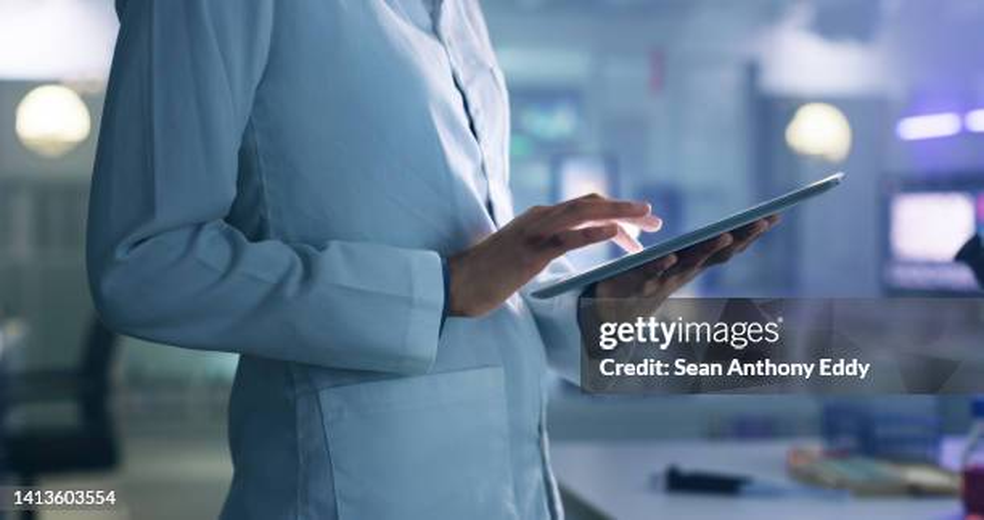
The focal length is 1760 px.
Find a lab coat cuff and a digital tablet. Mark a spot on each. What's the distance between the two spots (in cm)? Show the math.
Lab coat cuff: pixel (425, 313), depth: about 134.8 cm
Digital tablet: pixel (690, 237), depth: about 128.8 cm
Offset in the image plane: about 20.4 cm
Depth offset = 134.8 - 128.8 = 6.0 cm
Straight-line distance = sqrt(offset in the image plane^2 + depth offset^2) = sqrt(20.4^2 + 6.0^2) = 21.3 cm
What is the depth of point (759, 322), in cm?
143.5
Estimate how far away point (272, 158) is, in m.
1.37
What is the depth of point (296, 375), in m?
1.40
